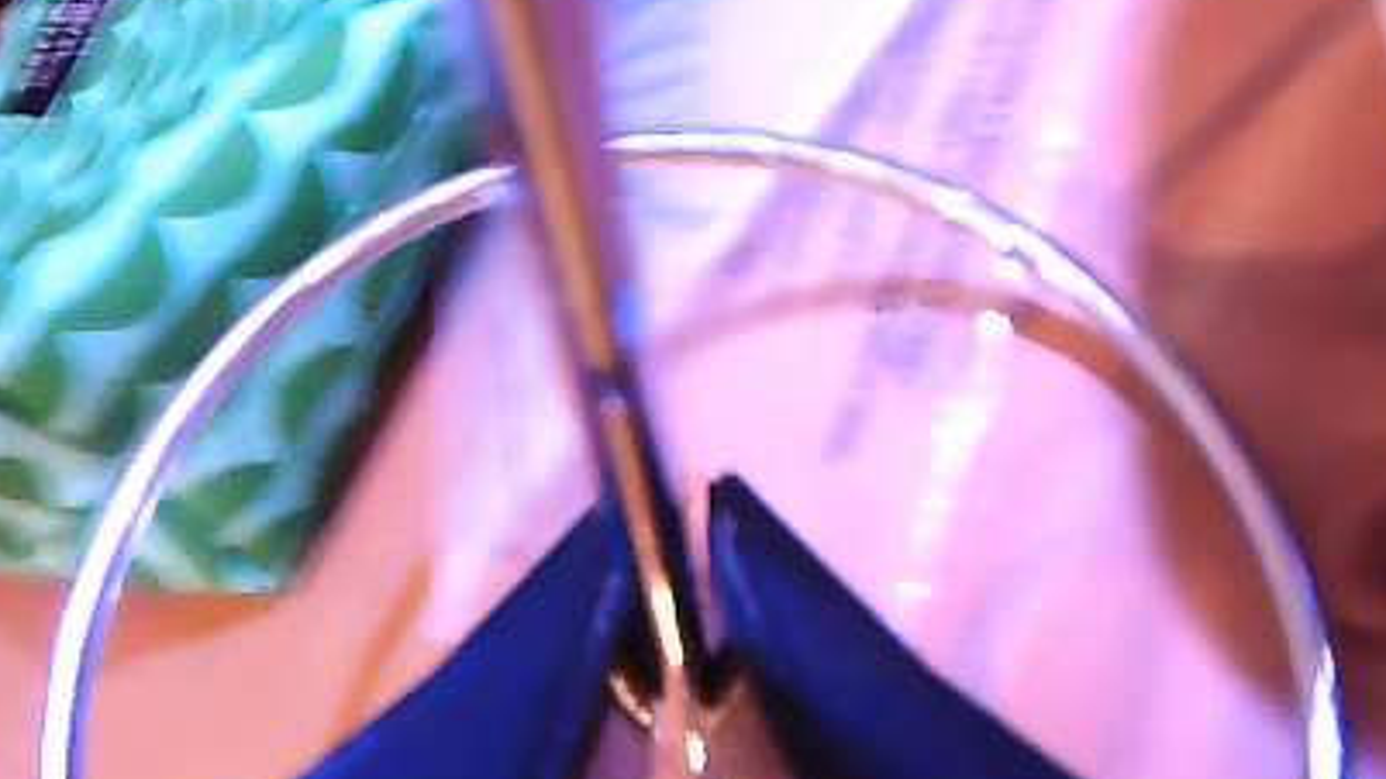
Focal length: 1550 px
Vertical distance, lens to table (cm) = 17.9
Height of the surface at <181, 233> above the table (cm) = 4.8
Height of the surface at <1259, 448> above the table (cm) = 0.0
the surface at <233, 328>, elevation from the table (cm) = 3.4
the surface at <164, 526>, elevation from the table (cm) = 2.2
